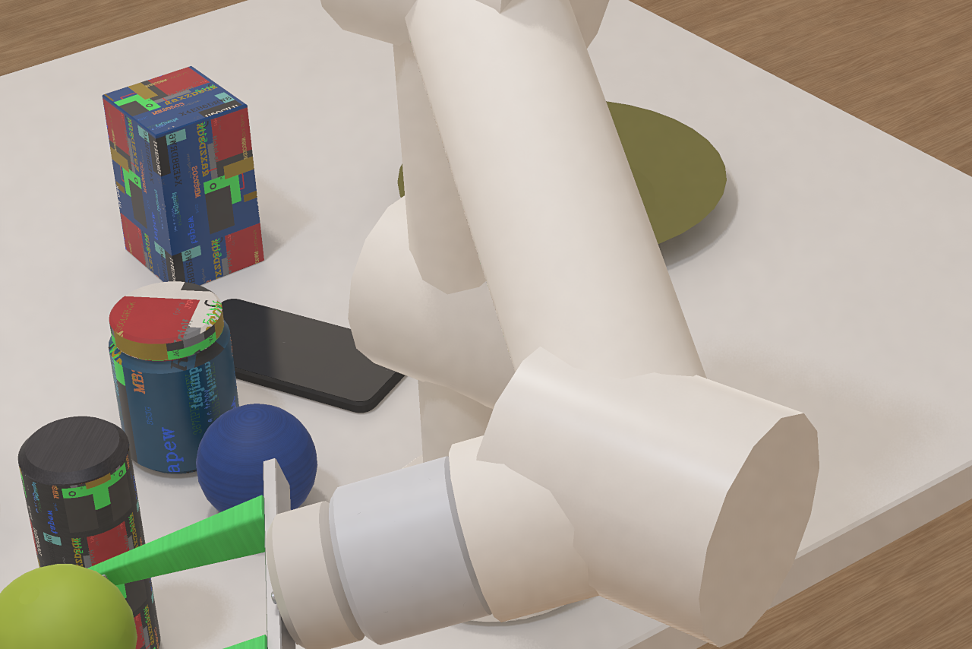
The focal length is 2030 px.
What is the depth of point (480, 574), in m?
0.769
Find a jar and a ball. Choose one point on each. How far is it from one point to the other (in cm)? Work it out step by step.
Jar: at (170, 371), depth ≈ 112.6 cm
Ball: at (246, 451), depth ≈ 109.0 cm
Difference across the image ≈ 6.3 cm
Depth difference = 112.6 - 109.0 = 3.6 cm
Total distance = sqrt(difference across the image^2 + depth difference^2) = sqrt(6.3^2 + 3.6^2) = 7.3 cm
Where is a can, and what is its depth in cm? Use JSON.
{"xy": [86, 504], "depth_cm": 96.2}
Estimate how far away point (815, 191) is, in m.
1.418
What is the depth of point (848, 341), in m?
1.262
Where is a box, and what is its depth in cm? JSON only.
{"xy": [184, 176], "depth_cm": 129.5}
